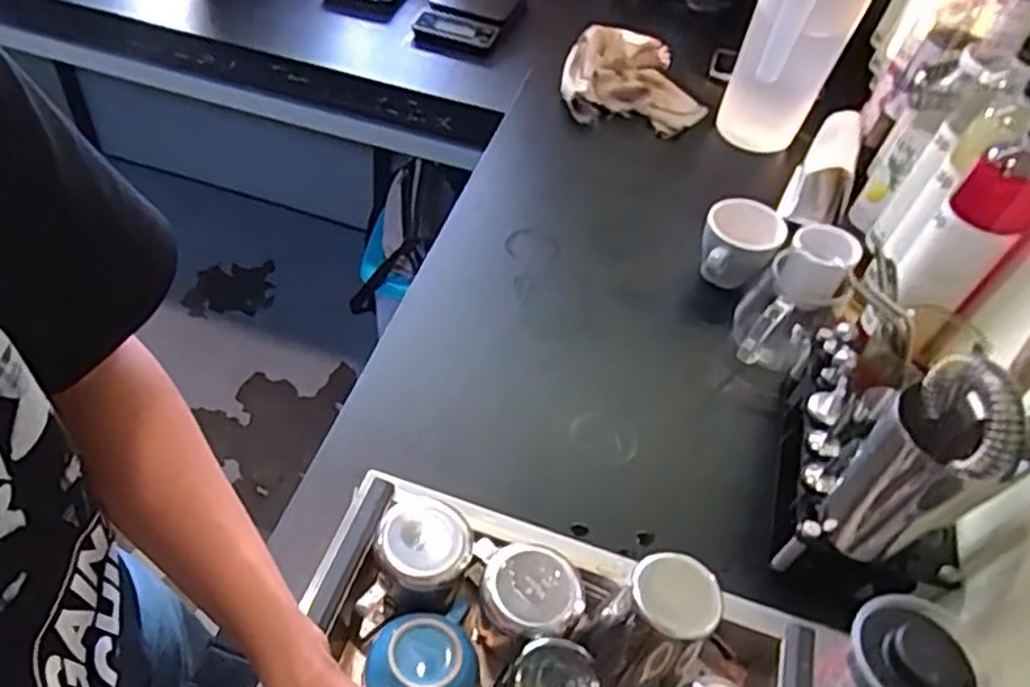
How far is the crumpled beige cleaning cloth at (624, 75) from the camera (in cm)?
106.2
